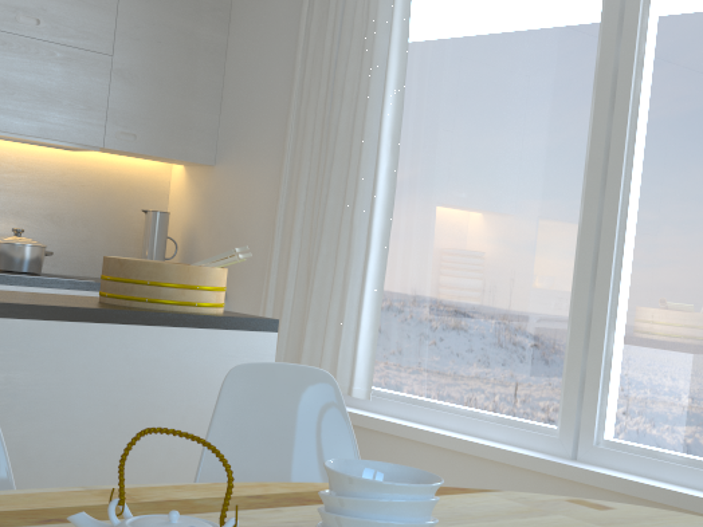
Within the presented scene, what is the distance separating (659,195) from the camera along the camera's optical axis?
3.94 m

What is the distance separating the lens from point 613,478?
12.5 feet

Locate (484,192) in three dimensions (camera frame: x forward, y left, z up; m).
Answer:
(4.55, -0.51, 0.27)

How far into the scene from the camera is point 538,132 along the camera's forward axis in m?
4.37

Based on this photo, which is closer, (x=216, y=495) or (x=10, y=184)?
(x=216, y=495)

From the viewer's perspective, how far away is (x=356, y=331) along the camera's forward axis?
15.8ft

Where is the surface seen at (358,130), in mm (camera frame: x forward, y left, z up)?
(4872, -32, 542)

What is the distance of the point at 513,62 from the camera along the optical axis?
14.8 ft

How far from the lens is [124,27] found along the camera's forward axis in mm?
5454

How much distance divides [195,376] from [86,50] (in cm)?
241

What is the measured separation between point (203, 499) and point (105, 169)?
13.5 ft

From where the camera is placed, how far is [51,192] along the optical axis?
5700 millimetres

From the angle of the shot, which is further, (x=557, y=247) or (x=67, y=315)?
(x=557, y=247)

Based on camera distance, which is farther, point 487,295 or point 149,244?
point 149,244

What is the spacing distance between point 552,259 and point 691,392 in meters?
0.75

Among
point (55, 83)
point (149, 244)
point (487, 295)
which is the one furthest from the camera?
point (149, 244)

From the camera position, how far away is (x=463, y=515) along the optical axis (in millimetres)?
2027

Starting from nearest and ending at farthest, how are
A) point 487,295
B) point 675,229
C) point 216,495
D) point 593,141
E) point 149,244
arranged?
point 216,495, point 675,229, point 593,141, point 487,295, point 149,244

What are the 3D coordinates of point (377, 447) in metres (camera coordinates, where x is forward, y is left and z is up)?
(4.76, -0.11, -0.74)

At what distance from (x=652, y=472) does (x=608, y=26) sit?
1543mm

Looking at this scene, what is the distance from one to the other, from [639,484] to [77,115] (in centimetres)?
299

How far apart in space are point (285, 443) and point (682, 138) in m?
1.93

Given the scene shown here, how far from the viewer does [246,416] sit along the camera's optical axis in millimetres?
2628
